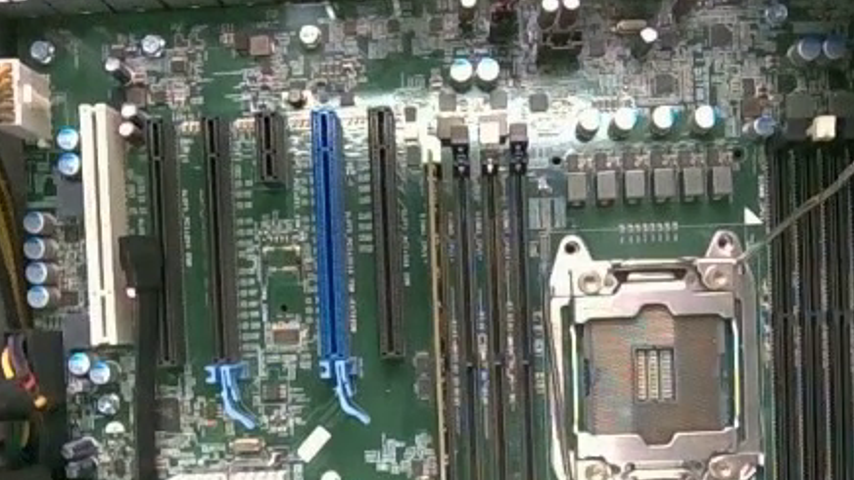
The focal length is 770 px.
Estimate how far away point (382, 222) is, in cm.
28.0
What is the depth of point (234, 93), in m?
0.29
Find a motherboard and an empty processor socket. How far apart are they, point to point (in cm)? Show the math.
Motherboard: pixel (283, 279), depth ≈ 28.7 cm
Empty processor socket: pixel (649, 367), depth ≈ 28.3 cm
Offset in the image plane ≈ 13.9 cm
Depth offset = 28.7 - 28.3 = 0.4 cm
Distance = √(offset in the image plane² + depth offset²) = √(13.9² + 0.4²) = 13.9 cm
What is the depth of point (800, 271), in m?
0.28
